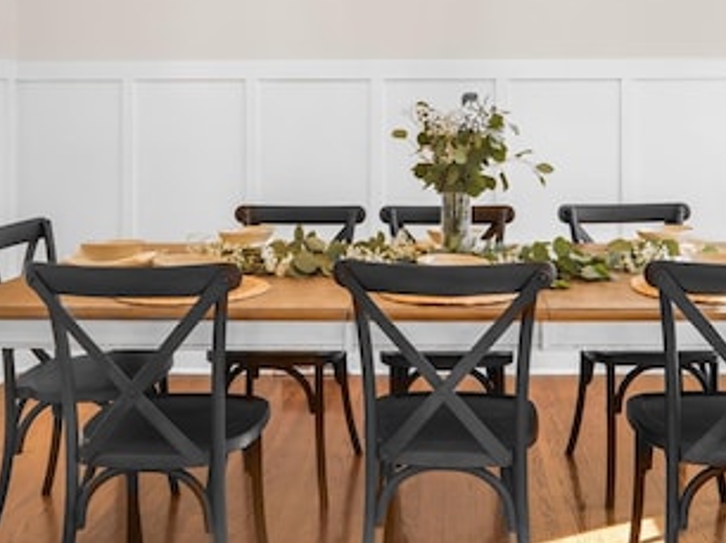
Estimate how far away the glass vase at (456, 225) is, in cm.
243.9
